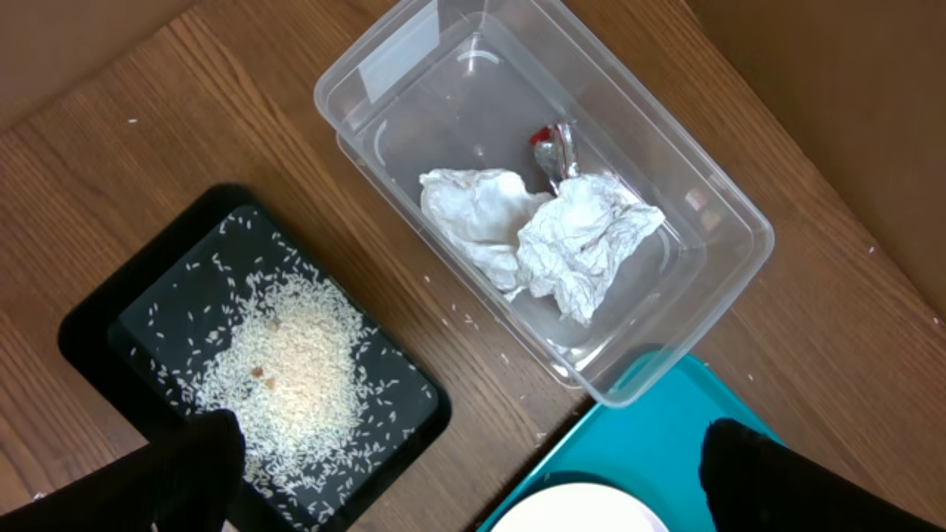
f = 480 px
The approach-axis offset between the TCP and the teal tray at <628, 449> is 10 inches.
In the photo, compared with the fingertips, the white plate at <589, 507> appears lower.
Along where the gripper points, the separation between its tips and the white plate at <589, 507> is 8 inches.
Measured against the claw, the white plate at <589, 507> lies right.
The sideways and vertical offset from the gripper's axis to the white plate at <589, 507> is 4 inches to the right and 12 inches down.
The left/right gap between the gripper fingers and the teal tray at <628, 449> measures 6 inches to the right.
